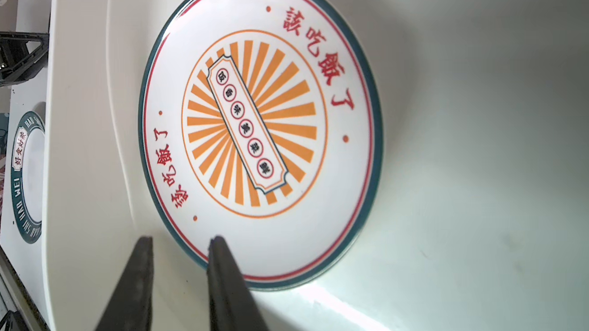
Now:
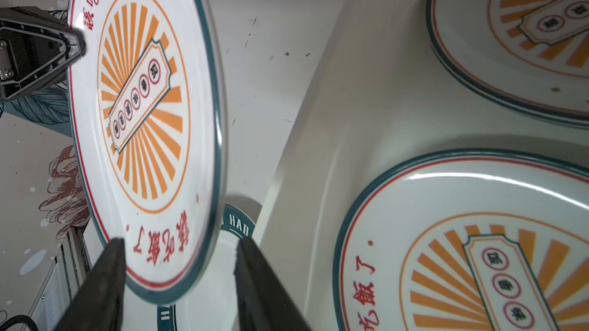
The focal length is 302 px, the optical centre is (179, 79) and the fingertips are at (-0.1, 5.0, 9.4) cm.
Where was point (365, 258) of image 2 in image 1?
[160, 127]
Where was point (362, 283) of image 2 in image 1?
[161, 148]
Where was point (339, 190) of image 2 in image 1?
[126, 81]
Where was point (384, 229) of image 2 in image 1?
[166, 95]
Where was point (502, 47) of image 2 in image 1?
out of view
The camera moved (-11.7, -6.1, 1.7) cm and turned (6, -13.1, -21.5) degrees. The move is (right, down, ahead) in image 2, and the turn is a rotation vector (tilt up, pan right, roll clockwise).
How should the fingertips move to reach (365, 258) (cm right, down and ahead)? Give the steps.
In image 1: (160, 127)
Lens distortion: small
Corrected for the turn = (160, 127) rotated by (-6, 13.1, 21.5) degrees = (205, 162)
Parallax in x = 205 - 365 = -160 px
Pixels from centre = 205 - 179 = 26 px
Depth = (focal length × move right - pixels from centre × move ahead) / parallax = (302 × (-11.7) - 26 × 1.7) / (-160) = (-3533.4 - 44.2) / (-160) = -3577.6 / (-160) = 22.4 cm
Right of the camera ≈ 13.9 cm
Down from the camera ≈ 12.6 cm
Offset = (right, down, depth) - fingertips = (13.9, 12.6, 22.4) - (-0.1, 5.0, 9.4) = (14.0, 7.6, 13.0) cm
If I closed now, would that point be between the fingertips? no
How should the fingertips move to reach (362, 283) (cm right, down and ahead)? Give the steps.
In image 1: (161, 148)
Lens distortion: small
Corrected for the turn = (161, 148) rotated by (-6, 13.1, 21.5) degrees = (198, 183)
Parallax in x = 198 - 362 = -164 px
Pixels from centre = 198 - 179 = 19 px
Depth = (focal length × move right - pixels from centre × move ahead) / parallax = (302 × (-11.7) - 19 × 1.7) / (-164) = (-3533.4 - 32.3) / (-164) = -3565.7 / (-164) = 21.7 cm
Right of the camera ≈ 13.2 cm
Down from the camera ≈ 13.8 cm
Offset = (right, down, depth) - fingertips = (13.2, 13.8, 21.7) - (-0.1, 5.0, 9.4) = (13.3, 8.8, 12.3) cm
If I closed now, would that point be between the fingertips? no
